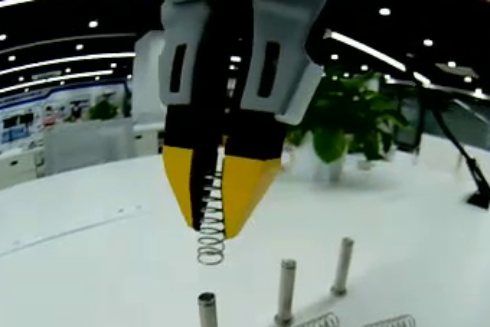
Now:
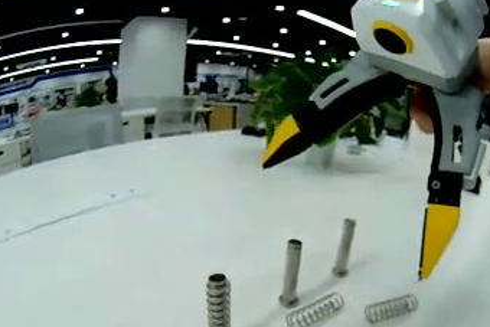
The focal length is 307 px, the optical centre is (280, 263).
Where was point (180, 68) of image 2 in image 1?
hidden
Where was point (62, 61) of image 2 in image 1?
[77, 73]
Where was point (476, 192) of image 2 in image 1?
[485, 207]
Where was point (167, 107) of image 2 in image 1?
hidden
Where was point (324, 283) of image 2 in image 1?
[322, 302]
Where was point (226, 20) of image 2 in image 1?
hidden
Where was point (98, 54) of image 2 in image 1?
[113, 66]
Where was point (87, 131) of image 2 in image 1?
[100, 144]
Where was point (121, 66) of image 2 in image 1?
[135, 80]
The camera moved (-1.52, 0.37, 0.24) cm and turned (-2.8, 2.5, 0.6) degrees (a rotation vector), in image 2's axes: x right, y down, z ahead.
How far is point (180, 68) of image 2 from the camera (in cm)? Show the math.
Same point in image 1: hidden, so can't triangulate
Depth ≈ 438.4 cm
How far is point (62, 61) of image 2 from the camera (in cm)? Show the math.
Same point in image 1: (77, 73)
Lens distortion: too large to triangulate
Depth ≈ 396.2 cm
